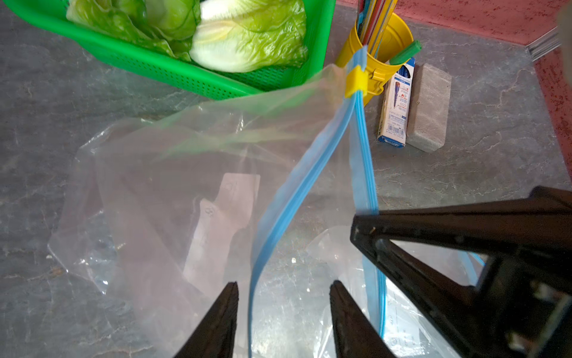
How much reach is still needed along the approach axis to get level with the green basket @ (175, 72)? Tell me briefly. Roughly 19.4 cm.
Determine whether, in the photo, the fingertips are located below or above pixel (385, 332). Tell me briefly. The fingertips appear above pixel (385, 332) in the photo.
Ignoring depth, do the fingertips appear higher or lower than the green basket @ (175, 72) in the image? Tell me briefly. The fingertips are lower in the image.
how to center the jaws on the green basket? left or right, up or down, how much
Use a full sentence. Move 12.4 cm left and 8.5 cm up to align with the green basket.
